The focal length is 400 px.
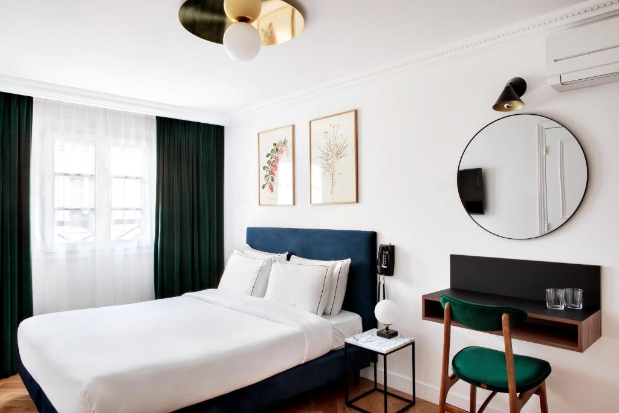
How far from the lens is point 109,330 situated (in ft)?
8.96

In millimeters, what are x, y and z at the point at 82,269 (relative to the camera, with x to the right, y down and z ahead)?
(-2244, 621, 3998)

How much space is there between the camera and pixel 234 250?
4.55m

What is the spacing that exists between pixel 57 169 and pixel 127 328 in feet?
6.43

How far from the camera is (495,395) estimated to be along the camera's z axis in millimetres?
2635

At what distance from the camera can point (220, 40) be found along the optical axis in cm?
266

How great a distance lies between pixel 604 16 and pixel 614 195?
99cm

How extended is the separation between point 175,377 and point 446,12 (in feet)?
8.37

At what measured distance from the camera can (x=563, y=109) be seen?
2.40 meters

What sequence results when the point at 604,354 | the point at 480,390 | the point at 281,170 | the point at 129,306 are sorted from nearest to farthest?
the point at 604,354
the point at 480,390
the point at 129,306
the point at 281,170

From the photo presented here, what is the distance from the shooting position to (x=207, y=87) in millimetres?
3730

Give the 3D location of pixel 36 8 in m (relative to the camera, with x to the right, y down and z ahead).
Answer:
(-1.54, -1.12, 2.29)

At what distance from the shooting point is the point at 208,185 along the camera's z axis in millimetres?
4891

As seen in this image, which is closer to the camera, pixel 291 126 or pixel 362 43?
pixel 362 43

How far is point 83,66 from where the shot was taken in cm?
318

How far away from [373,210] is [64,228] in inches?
116

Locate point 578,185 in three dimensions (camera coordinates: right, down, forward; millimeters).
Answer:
(1549, -119, 2332)

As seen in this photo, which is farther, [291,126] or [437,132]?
[291,126]

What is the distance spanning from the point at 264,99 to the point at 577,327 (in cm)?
328

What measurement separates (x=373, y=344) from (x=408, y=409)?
1.89ft

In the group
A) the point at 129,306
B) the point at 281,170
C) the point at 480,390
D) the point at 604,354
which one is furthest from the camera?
the point at 281,170

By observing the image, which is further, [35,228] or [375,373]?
[35,228]

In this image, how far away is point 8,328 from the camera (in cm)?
349
